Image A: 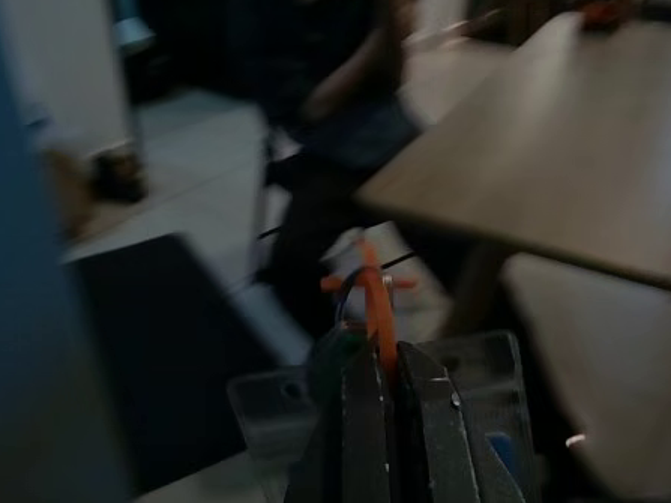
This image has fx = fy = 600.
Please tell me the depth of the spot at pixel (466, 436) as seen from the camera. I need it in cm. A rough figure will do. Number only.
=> 8
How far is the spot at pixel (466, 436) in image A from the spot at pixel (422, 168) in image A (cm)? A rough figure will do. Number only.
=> 70
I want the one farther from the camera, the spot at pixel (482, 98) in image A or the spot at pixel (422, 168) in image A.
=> spot at pixel (482, 98) in image A
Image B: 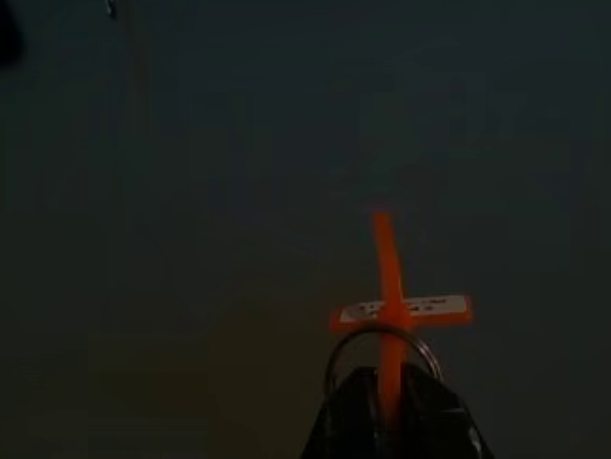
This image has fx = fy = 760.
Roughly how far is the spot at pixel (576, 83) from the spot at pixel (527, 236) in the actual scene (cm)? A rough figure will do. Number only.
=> 5
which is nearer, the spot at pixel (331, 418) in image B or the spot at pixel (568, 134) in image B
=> spot at pixel (331, 418) in image B
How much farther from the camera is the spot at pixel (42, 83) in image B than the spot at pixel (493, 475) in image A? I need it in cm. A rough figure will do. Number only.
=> 18
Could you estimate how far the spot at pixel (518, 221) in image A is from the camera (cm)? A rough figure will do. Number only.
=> 65
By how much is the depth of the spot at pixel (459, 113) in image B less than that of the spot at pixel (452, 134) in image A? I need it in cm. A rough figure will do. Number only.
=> 60
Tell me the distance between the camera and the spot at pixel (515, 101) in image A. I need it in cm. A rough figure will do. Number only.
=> 95
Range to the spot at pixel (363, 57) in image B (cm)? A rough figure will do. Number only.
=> 24
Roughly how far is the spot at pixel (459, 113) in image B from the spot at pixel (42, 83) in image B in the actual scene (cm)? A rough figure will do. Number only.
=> 14
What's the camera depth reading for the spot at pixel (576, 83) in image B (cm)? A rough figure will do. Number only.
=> 23
